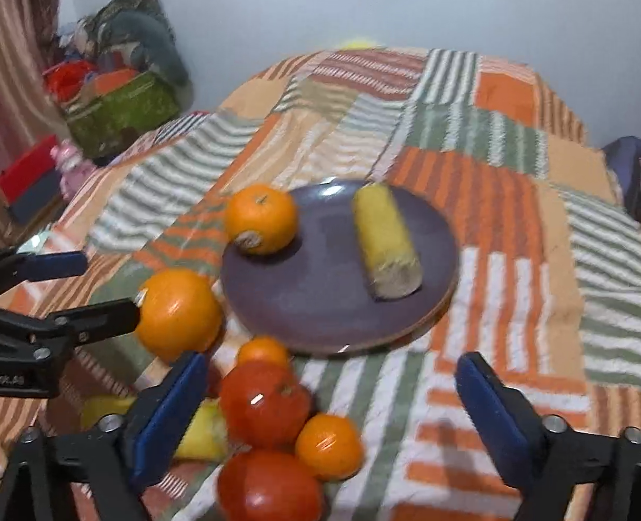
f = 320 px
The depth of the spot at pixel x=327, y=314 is 0.23 meters.
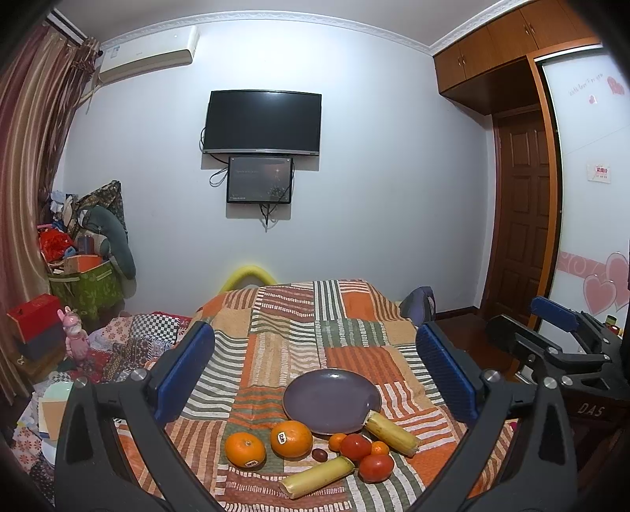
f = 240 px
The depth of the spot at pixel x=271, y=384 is 0.46 meters.
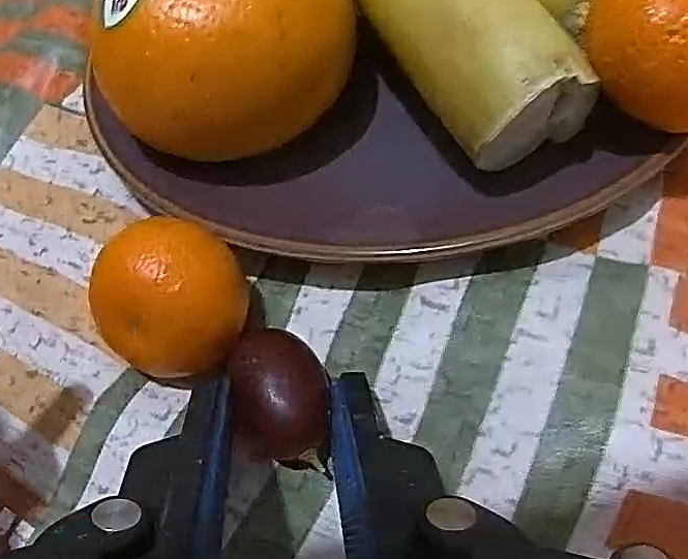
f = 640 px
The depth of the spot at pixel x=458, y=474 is 0.11 meters.
